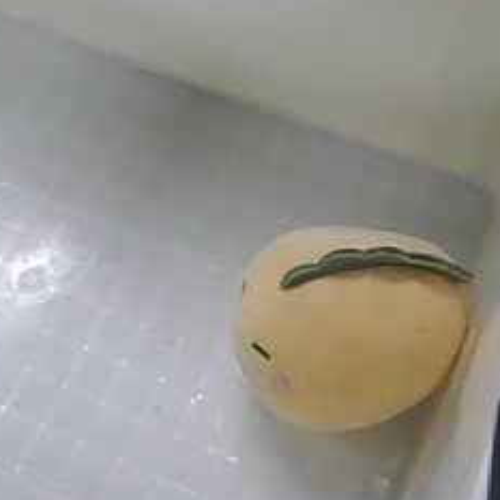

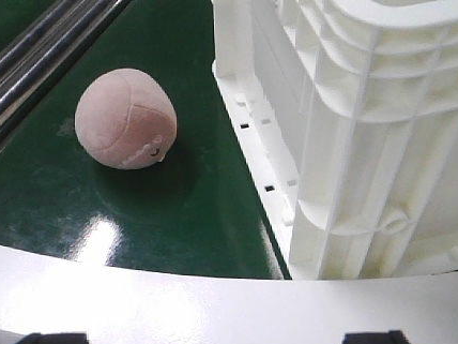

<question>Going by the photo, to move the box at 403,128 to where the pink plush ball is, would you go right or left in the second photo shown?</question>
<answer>left</answer>
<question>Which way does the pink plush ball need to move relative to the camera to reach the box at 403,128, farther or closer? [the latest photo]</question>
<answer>closer</answer>
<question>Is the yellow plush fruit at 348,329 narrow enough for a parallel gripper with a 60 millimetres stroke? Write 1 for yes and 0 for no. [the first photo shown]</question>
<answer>0</answer>
